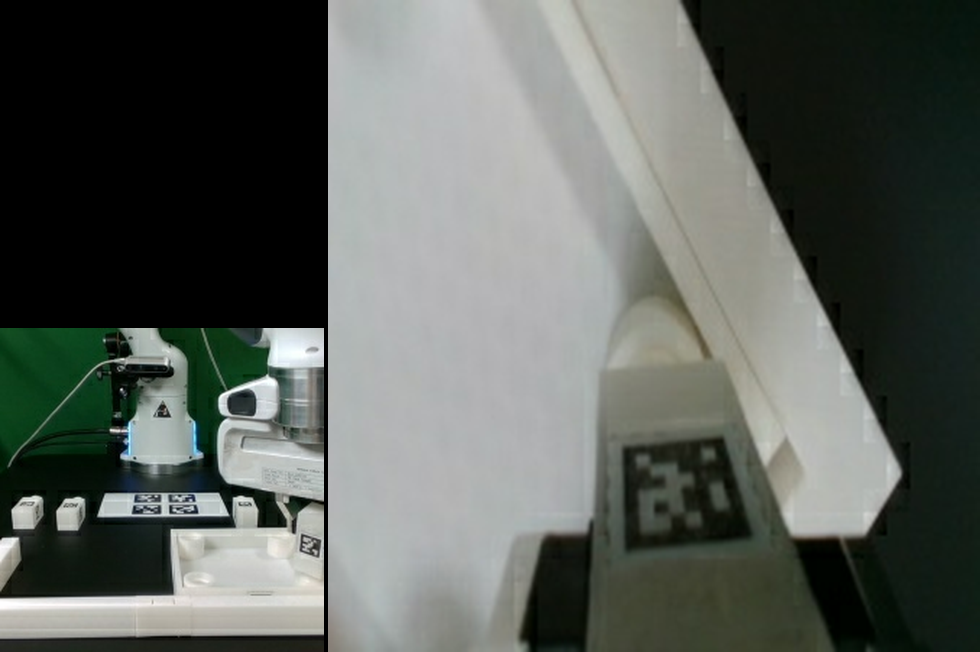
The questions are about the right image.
**What's the camera depth reading for the leg at pixel x=655, y=330? Use a full sentence.**
The leg at pixel x=655, y=330 sits 5.1 inches from the camera.

**Quick one: depth of the surface at x=865, y=117? Use a full sentence.**
The camera is separated from the surface at x=865, y=117 by 5.7 inches.

**Quick one: how much further out is the surface at x=532, y=415 than the surface at x=637, y=348? Use a full sentence.**
The range offset of the surface at x=532, y=415 beyond the surface at x=637, y=348 is 0.8 inches.

**From the camera, how far is the surface at x=527, y=265? Use a full sentence.**
The distance from the camera to the surface at x=527, y=265 is 5.7 inches.

**From this vantage point, how far off is the surface at x=685, y=271? Use a full sentence.**
Relative to the camera, the surface at x=685, y=271 sits at a depth of 4.8 inches.

**What's the 3D distance the surface at x=685, y=271 to the surface at x=527, y=265? Use a full sentence.**
The straight-line distance between the surface at x=685, y=271 and the surface at x=527, y=265 is 2.1 inches.

